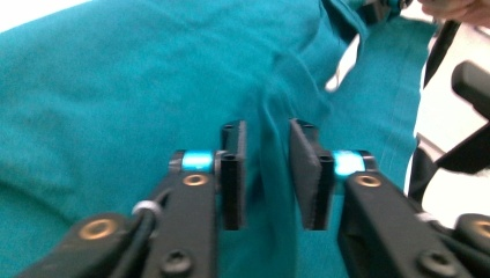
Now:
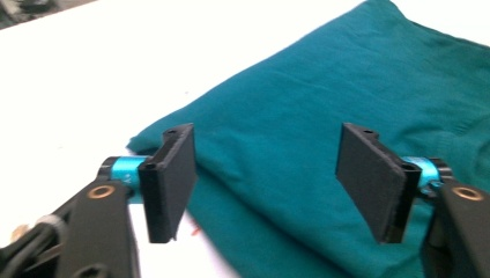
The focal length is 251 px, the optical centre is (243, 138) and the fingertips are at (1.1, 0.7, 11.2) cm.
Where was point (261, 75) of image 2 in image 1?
[121, 5]
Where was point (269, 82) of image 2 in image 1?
[134, 18]
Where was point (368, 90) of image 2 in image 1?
[273, 43]
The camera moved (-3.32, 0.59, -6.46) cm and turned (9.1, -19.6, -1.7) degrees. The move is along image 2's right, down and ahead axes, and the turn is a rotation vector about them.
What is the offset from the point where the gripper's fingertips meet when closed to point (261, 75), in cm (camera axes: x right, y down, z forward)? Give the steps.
In image 1: (121, 5)
Lens distortion: small
With the camera's turn undone = (121, 5) rotated by (-9.1, 19.6, 1.7) degrees = (222, 60)
Disparity in x = 222 − 261 = -39 px
Pixels from centre = 222 − 243 = -21 px
Depth = (focal length × move right − pixels from centre × move ahead) ÷ disparity = (251 × (-3.32) − (-21) × (-6.46)) ÷ (-39) = (-833.32 − 135.66) ÷ (-39) = -968.98 ÷ (-39) = 24.8 cm
Right of the camera = (x − centre x) × depth ÷ focal length = (261 − 243) × 24.8 ÷ 251 = 1.8 cm
Down from the camera = (y − centre y) × depth ÷ focal length = (75 − 138) × 24.8 ÷ 251 = -6.2 cm
Offset = (right, down, depth) − fingertips = (1.8, -6.2, 24.8) − (1.1, 0.7, 11.2) = (0.7, -6.9, 13.6) cm
Between the fingers? no
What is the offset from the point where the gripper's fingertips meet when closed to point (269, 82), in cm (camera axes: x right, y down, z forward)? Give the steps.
In image 1: (134, 18)
Lens distortion: small
With the camera's turn undone = (134, 18) rotated by (-9.1, 19.6, 1.7) degrees = (232, 70)
Disparity in x = 232 − 269 = -37 px
Pixels from centre = 232 − 243 = -11 px
Depth = (focal length × move right − pixels from centre × move ahead) ÷ disparity = (251 × (-3.32) − (-11) × (-6.46)) ÷ (-37) = (-833.32 − 71.06) ÷ (-37) = -904.38 ÷ (-37) = 24.4 cm
Right of the camera = (x − centre x) × depth ÷ focal length = (269 − 243) × 24.4 ÷ 251 = 2.5 cm
Down from the camera = (y − centre y) × depth ÷ focal length = (82 − 138) × 24.4 ÷ 251 = -5.4 cm
Offset = (right, down, depth) − fingertips = (2.5, -5.4, 24.4) − (1.1, 0.7, 11.2) = (1.4, -6.1, 13.2) cm
Between the fingers? no
